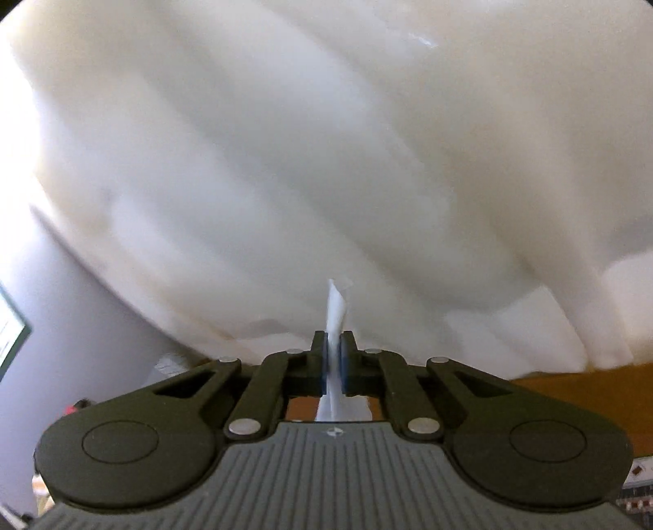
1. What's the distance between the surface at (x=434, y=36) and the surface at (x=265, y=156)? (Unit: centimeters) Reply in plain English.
It's about 12.9 cm.
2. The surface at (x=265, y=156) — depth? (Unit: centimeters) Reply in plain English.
Somewhere near 18.9 cm.
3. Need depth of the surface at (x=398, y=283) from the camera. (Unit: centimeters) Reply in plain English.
Approximately 23.0 cm.
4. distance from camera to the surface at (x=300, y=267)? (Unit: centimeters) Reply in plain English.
Estimated at 26.8 cm.
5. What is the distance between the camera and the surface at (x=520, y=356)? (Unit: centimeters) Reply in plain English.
22.2 cm.
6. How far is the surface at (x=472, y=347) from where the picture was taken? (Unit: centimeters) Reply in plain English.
24.5 cm.
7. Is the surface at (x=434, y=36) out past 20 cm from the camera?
Nope
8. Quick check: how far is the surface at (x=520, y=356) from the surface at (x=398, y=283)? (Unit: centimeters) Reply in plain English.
It comes to 13.1 cm.
